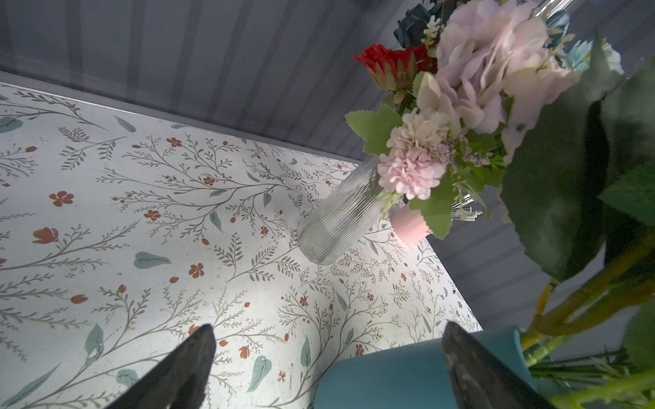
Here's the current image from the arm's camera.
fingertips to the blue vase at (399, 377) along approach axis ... 4.9 cm
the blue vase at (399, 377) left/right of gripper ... right
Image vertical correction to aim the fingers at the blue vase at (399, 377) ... down
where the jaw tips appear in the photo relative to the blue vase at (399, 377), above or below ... above
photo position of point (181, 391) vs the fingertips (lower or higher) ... lower
